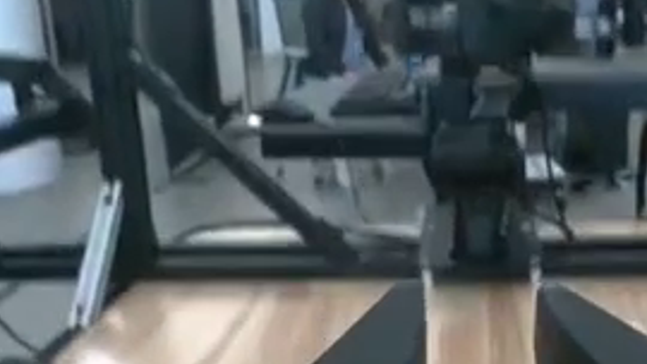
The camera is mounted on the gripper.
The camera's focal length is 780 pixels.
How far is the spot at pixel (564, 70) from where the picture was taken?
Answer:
Approximately 128.3 centimeters.
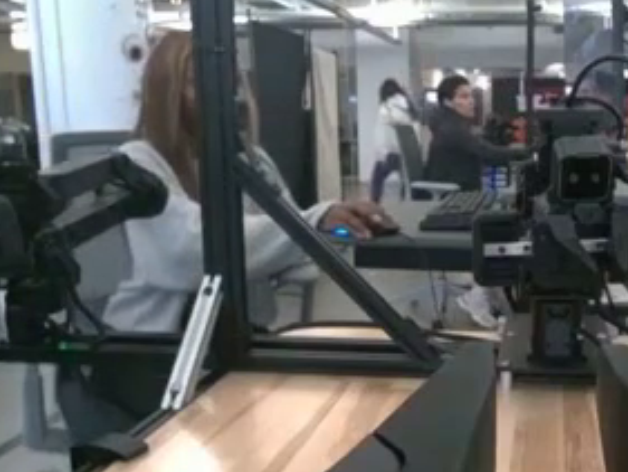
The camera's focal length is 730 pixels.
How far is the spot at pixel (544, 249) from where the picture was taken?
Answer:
Approximately 54.6 centimeters.
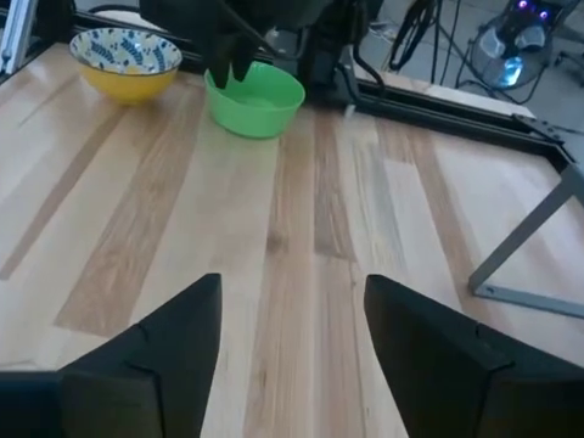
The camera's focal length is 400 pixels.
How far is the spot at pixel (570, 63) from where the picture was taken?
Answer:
Approximately 395.2 centimeters.
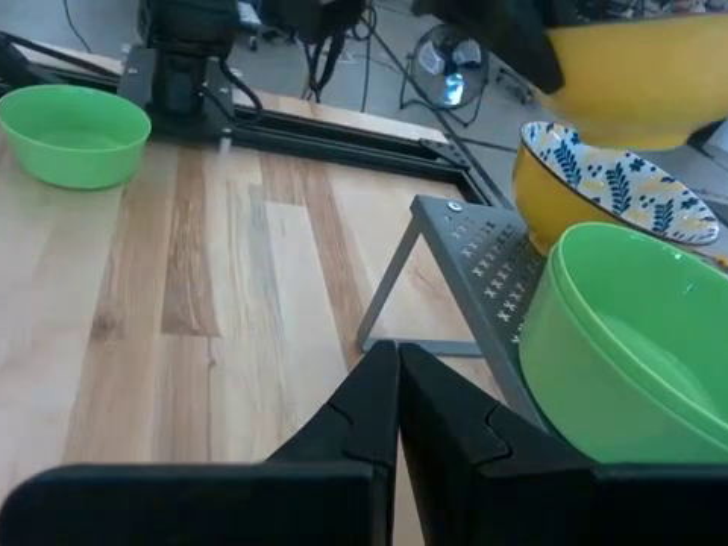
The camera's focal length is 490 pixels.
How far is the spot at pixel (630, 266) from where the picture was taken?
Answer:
Approximately 23.4 centimeters.
